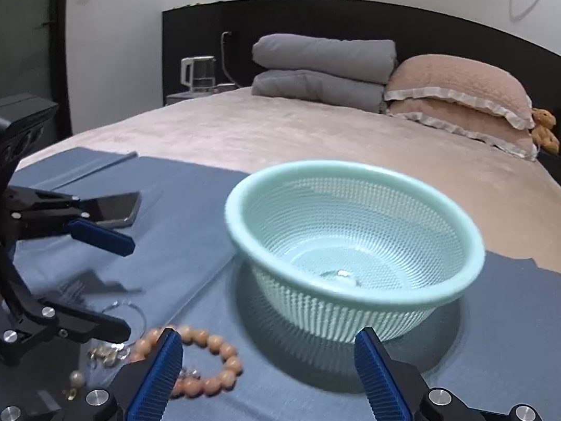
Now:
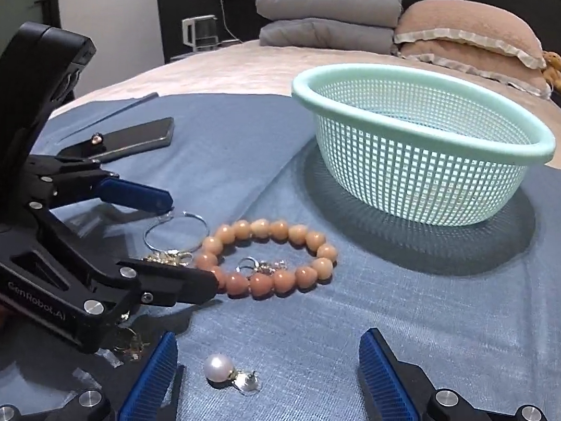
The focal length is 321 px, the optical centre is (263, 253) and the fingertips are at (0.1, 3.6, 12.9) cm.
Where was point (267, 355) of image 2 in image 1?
out of view
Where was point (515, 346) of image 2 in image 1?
out of view
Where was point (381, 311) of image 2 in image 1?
out of view
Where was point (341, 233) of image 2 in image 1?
[253, 344]
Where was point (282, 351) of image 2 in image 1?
out of view
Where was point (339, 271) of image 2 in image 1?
[242, 380]
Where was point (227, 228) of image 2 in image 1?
[157, 332]
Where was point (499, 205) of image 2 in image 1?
[410, 327]
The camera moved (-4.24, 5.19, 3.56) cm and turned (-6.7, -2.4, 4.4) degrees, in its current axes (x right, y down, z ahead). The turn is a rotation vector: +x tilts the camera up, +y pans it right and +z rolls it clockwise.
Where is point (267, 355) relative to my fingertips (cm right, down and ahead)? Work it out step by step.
In image 1: out of view, so can't triangulate
Depth ~ 13.5 cm
Right of the camera ~ 0.2 cm
Down from the camera ~ 4.5 cm
Offset = (right, down, depth) - fingertips = (0.2, 4.5, 13.5) - (0.1, 3.6, 12.9) = (0.1, 0.9, 0.6) cm
Would the fingertips close on that exact spot? yes
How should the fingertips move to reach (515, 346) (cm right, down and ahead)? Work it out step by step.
In image 1: out of view, so can't triangulate
Depth ~ 12.2 cm
Right of the camera ~ 13.0 cm
Down from the camera ~ 4.8 cm
Offset = (right, down, depth) - fingertips = (13.0, 4.8, 12.2) - (0.1, 3.6, 12.9) = (12.9, 1.2, -0.7) cm
Would the fingertips close on that exact spot? no
